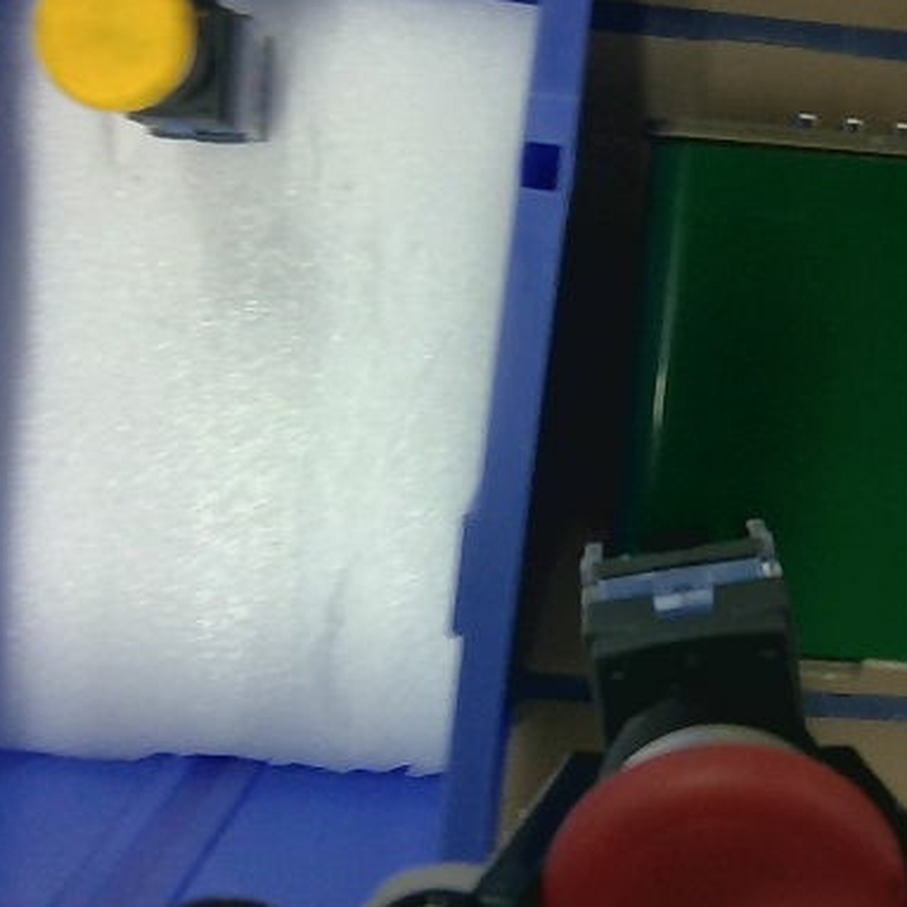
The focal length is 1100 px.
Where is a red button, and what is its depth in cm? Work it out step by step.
Pixel: (716, 863)
Edges: (545, 864), (903, 864)
Span in pixels = 903 - 545 = 358 px
Real span: about 3.7 cm
Distance = focal length * real span / span in pixels = 1100 * 3.7 / 358 = 11.4 cm
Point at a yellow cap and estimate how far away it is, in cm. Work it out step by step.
Pixel: (117, 24)
Edges: (36, 30), (195, 30)
Span in pixels = 195 - 36 = 159 px
Real span: about 3.8 cm
Distance = focal length * real span / span in pixels = 1100 * 3.8 / 159 = 26.3 cm
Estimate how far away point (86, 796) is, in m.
0.344
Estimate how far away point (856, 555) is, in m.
0.331
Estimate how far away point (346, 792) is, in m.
0.361
